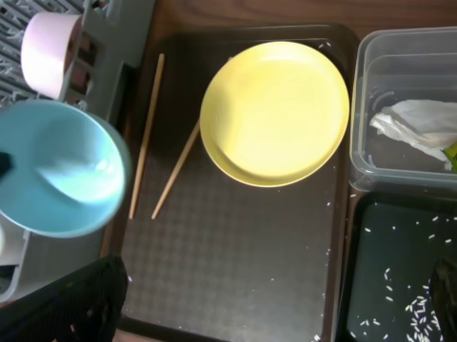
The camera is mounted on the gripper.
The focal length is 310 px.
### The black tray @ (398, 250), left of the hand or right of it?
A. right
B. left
A.

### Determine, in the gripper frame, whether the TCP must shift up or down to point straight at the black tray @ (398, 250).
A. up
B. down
B.

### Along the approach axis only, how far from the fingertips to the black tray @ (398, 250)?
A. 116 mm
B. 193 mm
B.

